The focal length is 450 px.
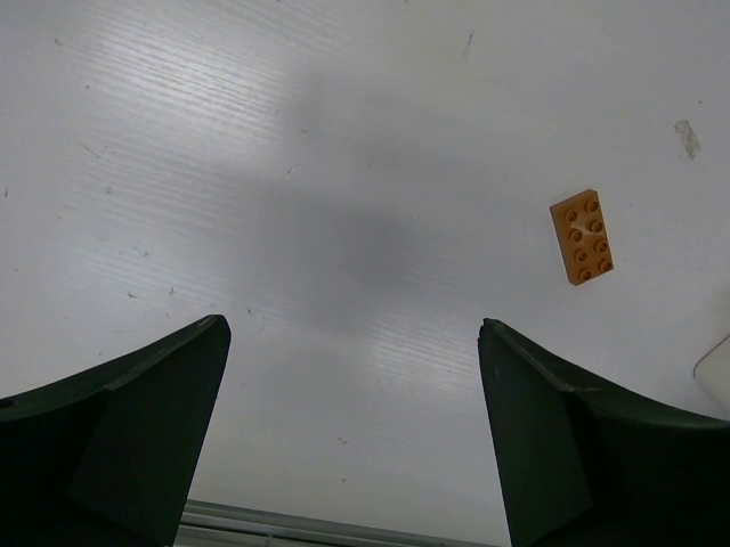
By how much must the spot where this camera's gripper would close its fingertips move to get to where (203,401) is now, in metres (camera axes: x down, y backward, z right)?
(0.020, 0.018, -0.041)

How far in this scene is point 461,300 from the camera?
32.8cm

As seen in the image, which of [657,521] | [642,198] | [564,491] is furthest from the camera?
[642,198]

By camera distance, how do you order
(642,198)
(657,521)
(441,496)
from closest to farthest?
(657,521) → (642,198) → (441,496)

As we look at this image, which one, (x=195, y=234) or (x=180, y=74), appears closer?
(x=180, y=74)

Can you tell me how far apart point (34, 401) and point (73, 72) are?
0.784ft

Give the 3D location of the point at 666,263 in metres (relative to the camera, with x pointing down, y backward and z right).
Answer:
(-0.011, -0.343, 0.234)

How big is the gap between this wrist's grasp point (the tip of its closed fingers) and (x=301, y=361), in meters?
0.187

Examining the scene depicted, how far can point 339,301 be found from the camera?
31.4 centimetres

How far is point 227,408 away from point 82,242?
15.0 cm

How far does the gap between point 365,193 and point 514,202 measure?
4.12 inches

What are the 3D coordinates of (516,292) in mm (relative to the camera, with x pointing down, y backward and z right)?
(11, -333, 112)

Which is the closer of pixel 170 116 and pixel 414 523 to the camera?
pixel 170 116

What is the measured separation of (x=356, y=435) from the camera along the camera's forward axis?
0.355m

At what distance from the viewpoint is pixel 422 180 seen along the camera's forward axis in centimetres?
29.5

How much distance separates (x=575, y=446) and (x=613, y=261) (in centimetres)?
30.5

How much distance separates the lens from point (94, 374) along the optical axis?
9.6 centimetres

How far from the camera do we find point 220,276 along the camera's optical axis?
0.296 m

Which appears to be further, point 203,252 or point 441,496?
point 441,496

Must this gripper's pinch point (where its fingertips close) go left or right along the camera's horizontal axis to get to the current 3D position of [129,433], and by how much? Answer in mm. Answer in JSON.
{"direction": "left", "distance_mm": 44}

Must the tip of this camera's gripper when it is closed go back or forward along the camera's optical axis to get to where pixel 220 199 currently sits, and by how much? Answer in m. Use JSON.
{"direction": "forward", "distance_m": 0.131}

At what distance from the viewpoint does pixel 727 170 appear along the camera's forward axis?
0.324 m

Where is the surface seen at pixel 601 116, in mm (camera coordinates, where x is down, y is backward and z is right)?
(-108, -297, 158)

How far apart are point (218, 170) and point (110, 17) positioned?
3.76 inches

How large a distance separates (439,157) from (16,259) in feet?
0.896

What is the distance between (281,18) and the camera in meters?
0.252

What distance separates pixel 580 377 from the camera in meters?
0.091
